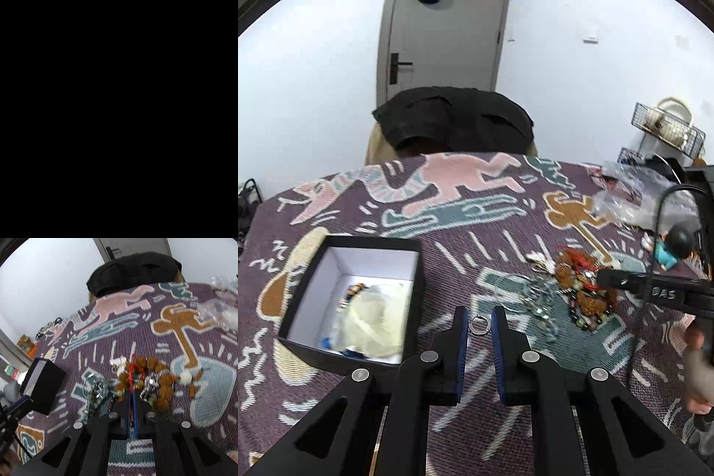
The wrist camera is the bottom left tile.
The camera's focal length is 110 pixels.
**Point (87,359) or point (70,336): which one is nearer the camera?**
point (87,359)

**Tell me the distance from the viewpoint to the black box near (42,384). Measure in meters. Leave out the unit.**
0.190

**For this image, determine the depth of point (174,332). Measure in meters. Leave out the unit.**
0.192

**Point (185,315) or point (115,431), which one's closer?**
point (115,431)

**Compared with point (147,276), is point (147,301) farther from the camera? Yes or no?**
No.

